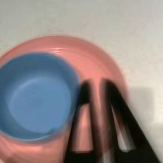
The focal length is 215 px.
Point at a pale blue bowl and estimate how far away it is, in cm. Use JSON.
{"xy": [30, 96], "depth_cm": 30.2}
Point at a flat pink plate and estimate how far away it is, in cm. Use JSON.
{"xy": [95, 61], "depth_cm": 32.7}
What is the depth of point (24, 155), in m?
0.275
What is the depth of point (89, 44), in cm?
34.1
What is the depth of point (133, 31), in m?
0.349
